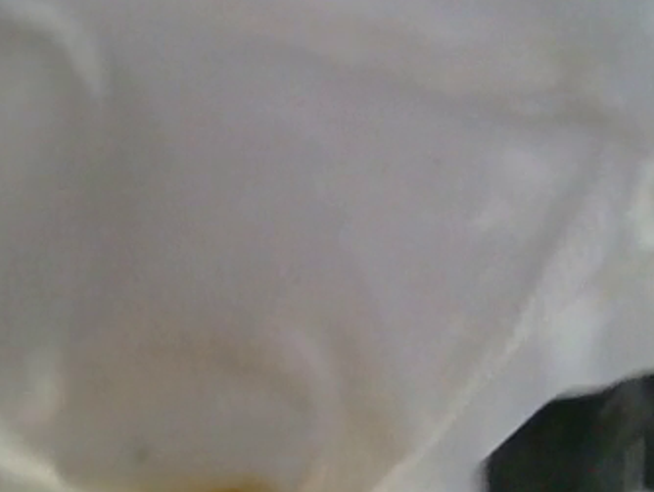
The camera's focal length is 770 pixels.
Input: Check if the point at (378, 16) is closer to camera than the point at (202, 306). (yes/no)
Output: no
Input: Estimate how far from the lens the point at (300, 163) is.
Output: 4.9 inches
Input: Of the point at (124, 491) and the point at (202, 108), is the latter farther from the camera? (yes/no)
Output: yes
